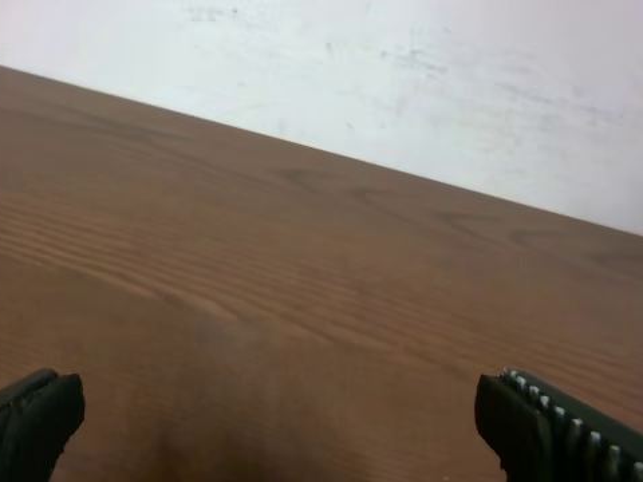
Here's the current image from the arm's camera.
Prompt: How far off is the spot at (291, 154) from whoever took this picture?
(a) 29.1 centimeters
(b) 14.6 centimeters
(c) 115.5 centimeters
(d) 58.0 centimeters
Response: (d)

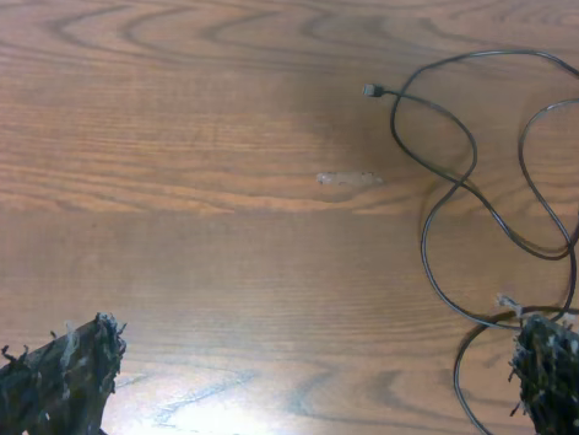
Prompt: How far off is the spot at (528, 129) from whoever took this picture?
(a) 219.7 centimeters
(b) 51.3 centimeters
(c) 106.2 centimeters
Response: (b)

